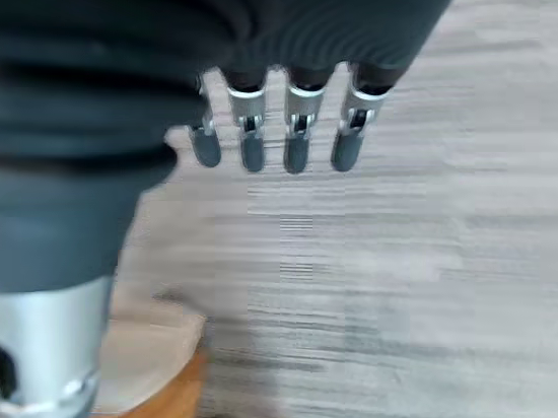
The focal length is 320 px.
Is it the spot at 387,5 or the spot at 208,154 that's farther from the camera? the spot at 208,154
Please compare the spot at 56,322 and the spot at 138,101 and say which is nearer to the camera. the spot at 138,101
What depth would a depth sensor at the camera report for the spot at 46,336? about 7.5cm
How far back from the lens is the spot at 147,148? about 6.2cm
